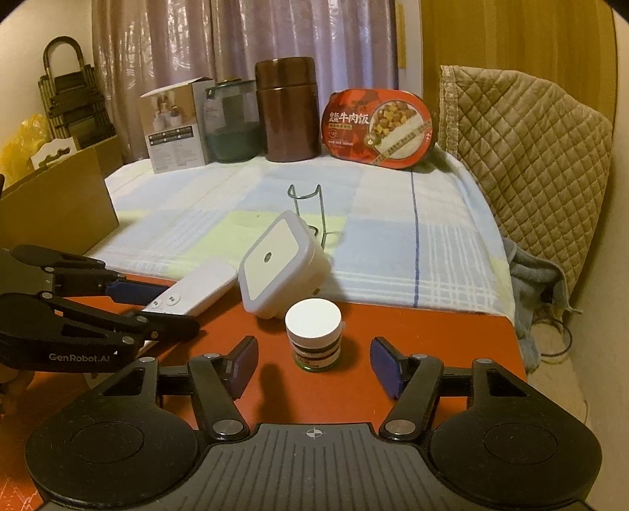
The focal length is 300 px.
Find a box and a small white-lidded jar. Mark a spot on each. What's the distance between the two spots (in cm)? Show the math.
Box: pixel (171, 112), depth ≈ 46.7 cm
Small white-lidded jar: pixel (313, 322), depth ≈ 15.7 cm
Difference in the image plane ≈ 43.9 cm
Depth difference = 46.7 - 15.7 = 31.0 cm
Straight-line distance = sqrt(difference in the image plane^2 + depth difference^2) = sqrt(43.9^2 + 31.0^2) = 53.7 cm
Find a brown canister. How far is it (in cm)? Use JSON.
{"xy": [287, 82], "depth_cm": 41.9}
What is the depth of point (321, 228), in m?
0.301
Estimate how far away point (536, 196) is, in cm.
44.3
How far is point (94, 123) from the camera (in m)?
1.366
